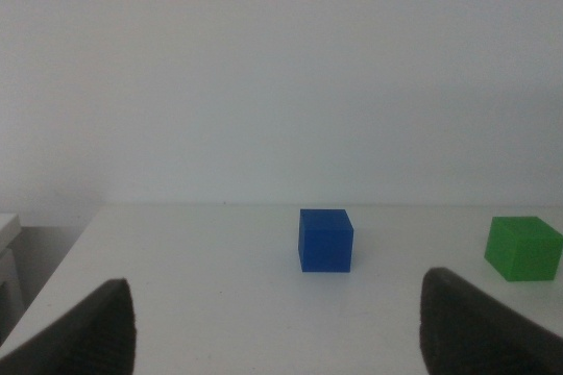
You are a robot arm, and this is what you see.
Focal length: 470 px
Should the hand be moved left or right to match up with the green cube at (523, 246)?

right

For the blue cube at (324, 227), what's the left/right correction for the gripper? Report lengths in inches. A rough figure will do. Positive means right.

2

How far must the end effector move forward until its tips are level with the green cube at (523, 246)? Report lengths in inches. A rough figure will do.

12

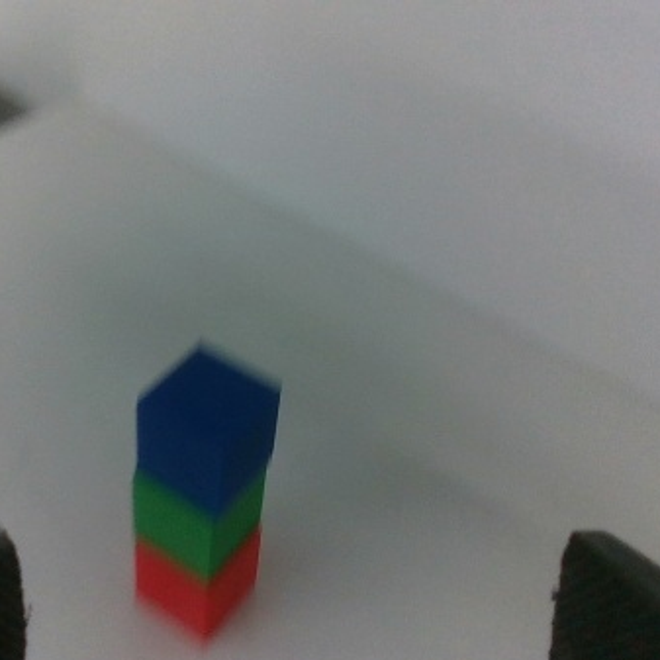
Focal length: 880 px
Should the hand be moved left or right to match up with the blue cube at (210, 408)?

left

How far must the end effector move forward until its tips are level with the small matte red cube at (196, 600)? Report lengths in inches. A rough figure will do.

12

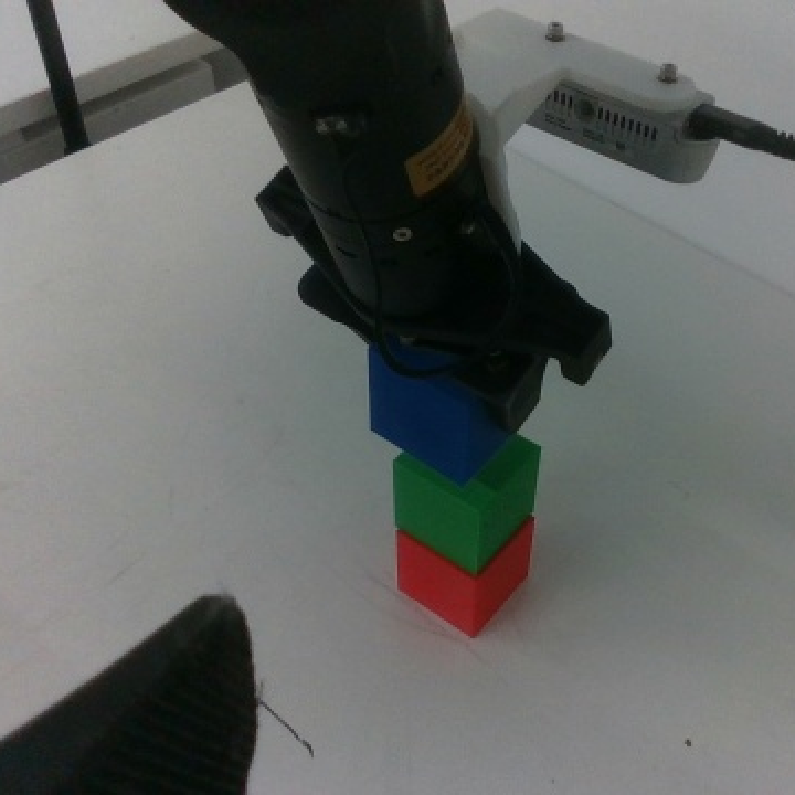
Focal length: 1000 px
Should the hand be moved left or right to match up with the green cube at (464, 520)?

left

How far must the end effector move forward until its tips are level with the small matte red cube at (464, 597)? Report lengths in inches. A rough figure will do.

13

